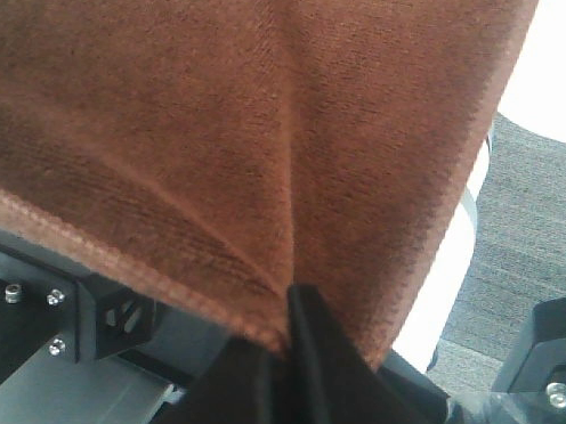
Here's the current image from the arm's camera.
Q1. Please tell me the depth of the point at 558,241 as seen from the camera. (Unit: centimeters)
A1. Somewhere near 111.0cm.

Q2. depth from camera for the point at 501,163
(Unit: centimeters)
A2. It's roughly 107.8cm from the lens.

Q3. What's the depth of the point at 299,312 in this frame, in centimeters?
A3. Approximately 10.5cm.

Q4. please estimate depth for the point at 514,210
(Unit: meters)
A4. It's 1.111m away.

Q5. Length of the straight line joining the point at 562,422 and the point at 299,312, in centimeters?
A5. Just about 17.0cm.

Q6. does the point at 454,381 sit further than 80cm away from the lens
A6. yep

